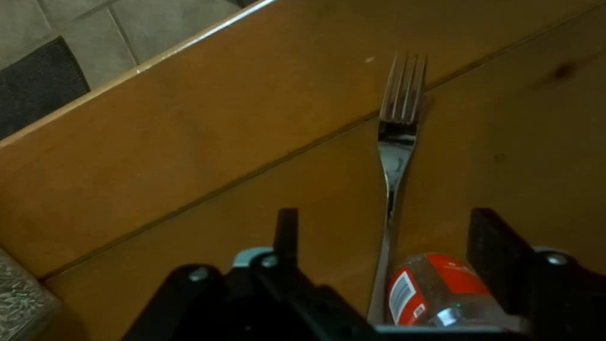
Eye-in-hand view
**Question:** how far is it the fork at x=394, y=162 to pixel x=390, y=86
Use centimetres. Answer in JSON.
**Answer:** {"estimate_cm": 4.3}

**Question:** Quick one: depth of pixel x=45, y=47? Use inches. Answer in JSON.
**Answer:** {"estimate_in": 46.9}

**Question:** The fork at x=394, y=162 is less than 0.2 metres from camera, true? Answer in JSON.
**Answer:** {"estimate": false}

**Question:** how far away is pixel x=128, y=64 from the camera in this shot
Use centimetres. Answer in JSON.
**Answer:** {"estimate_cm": 118.1}

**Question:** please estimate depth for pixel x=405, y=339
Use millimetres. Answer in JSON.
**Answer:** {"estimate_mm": 91}

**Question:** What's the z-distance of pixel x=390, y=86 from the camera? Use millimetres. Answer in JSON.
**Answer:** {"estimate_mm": 244}

